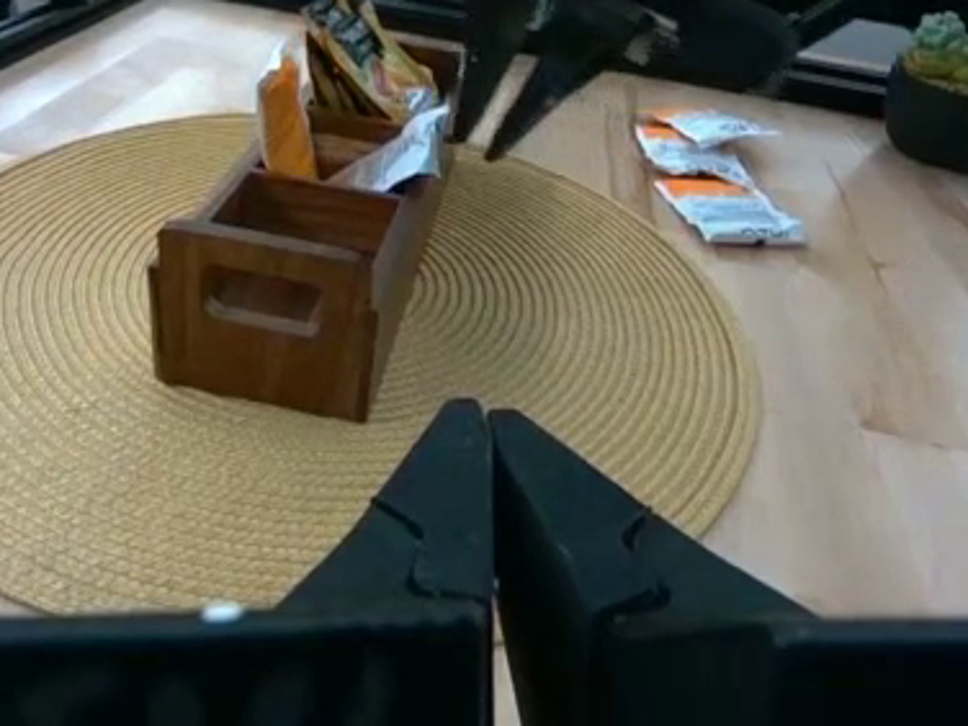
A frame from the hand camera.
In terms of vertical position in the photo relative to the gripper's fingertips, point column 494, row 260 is further up.
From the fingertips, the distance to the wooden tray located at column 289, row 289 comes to 0.182m.
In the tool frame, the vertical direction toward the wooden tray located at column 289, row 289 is down.
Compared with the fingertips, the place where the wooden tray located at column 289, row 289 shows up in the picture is higher.
